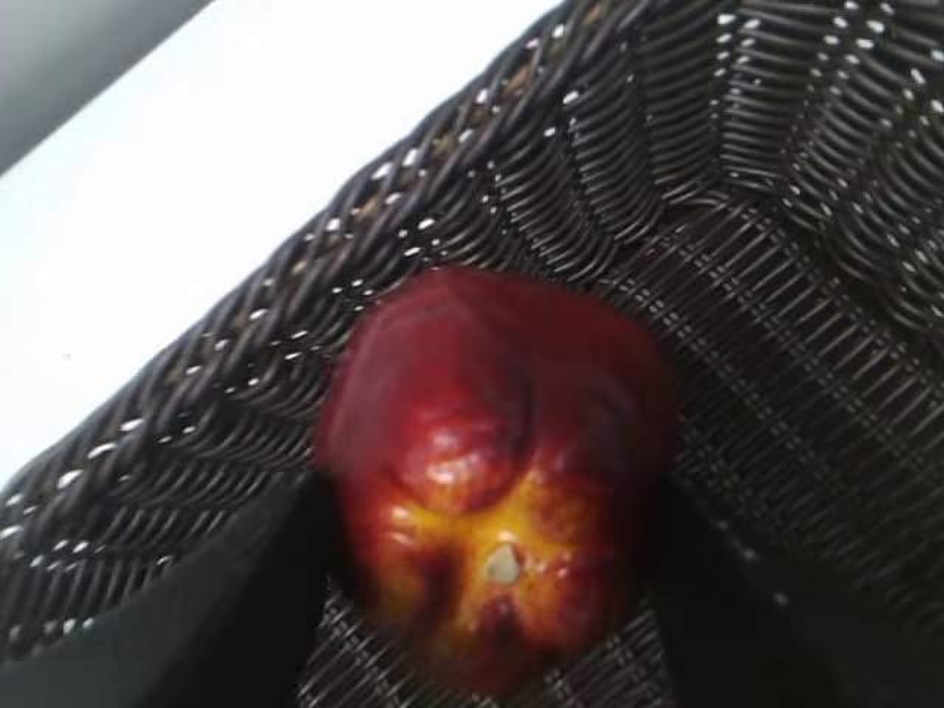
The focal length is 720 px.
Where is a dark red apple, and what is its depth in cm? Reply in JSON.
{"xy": [494, 472], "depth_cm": 10.7}
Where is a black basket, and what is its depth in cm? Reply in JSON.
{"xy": [297, 282], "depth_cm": 15.6}
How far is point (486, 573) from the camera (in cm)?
11.1
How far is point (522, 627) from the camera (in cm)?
11.1
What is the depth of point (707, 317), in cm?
20.7
